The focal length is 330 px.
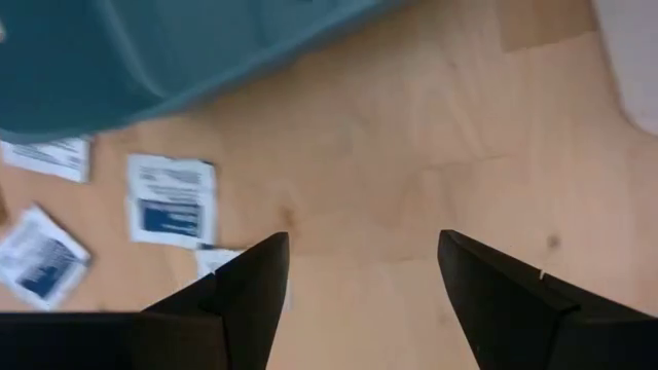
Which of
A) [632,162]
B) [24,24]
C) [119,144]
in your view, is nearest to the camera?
[24,24]

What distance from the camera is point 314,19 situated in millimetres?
151

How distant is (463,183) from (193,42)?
0.145m

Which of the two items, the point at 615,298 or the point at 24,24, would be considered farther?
the point at 615,298

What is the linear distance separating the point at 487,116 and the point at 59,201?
228 mm

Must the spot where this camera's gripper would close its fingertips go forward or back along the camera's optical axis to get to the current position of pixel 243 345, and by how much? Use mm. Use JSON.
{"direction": "back", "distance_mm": 42}

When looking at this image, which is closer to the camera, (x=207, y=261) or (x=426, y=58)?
(x=426, y=58)

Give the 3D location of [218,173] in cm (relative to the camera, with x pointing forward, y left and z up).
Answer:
(16.9, 5.7, 0.7)

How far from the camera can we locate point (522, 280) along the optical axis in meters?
0.070

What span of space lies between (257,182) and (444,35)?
0.363ft

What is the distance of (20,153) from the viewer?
0.181 meters

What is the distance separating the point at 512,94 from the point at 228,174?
0.454ft

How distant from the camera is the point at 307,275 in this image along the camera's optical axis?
0.171 m

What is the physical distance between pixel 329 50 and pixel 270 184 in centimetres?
7.0

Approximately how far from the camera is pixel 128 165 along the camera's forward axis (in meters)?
0.175

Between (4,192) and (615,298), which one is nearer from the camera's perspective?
(615,298)

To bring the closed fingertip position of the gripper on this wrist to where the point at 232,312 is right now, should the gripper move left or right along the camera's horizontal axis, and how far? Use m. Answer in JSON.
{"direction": "left", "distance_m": 0.029}

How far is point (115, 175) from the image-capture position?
177mm

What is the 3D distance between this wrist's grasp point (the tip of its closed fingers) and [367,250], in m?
0.058

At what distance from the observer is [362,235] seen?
0.540 ft

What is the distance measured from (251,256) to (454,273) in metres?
0.056

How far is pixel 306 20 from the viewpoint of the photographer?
0.498 ft

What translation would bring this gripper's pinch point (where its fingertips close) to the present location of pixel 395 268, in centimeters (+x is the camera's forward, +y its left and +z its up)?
(5.6, -2.1, -2.2)

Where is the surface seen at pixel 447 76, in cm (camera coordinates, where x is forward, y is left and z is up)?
(14.9, -5.2, 4.9)

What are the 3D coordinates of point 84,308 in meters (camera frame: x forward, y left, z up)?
(0.191, 0.143, -0.071)

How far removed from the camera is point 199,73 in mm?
161

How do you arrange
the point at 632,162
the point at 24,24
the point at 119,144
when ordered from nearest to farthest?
the point at 24,24
the point at 632,162
the point at 119,144
